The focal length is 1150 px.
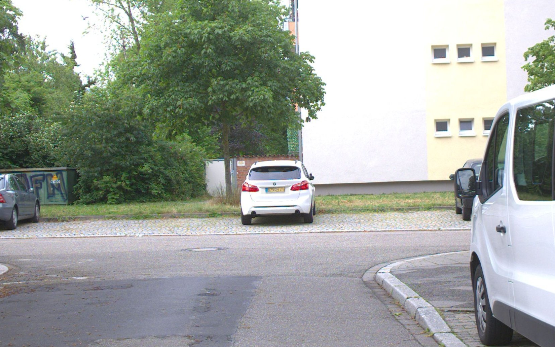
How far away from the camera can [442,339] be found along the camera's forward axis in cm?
1000

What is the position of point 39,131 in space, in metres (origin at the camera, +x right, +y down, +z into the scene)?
(-9.29, -1.63, 44.80)

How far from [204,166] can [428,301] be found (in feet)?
104

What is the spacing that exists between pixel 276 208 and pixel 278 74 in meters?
6.23

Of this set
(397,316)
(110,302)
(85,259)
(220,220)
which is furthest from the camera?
(220,220)

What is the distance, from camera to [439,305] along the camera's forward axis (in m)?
11.6

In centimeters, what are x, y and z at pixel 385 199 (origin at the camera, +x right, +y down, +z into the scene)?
(355, 86, 3779)

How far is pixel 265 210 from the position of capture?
2817 cm

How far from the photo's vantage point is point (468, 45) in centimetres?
4346

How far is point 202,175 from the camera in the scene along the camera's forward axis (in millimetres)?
43126

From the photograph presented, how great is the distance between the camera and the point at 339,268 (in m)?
16.8

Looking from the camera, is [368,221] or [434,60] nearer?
[368,221]

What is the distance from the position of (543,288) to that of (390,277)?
297 inches

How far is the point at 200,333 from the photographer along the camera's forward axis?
1047cm

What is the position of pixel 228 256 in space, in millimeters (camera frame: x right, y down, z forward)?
(-809, 1365, 19082)

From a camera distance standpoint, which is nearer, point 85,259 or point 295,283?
point 295,283

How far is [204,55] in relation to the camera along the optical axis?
3300 cm

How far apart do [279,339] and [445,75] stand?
113 feet

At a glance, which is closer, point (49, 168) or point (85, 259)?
point (85, 259)

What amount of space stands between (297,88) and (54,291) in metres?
20.8

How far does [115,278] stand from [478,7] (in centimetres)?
3001

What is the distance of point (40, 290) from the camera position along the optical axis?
15.0m

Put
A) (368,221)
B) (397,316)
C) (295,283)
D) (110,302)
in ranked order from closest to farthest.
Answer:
(397,316)
(110,302)
(295,283)
(368,221)
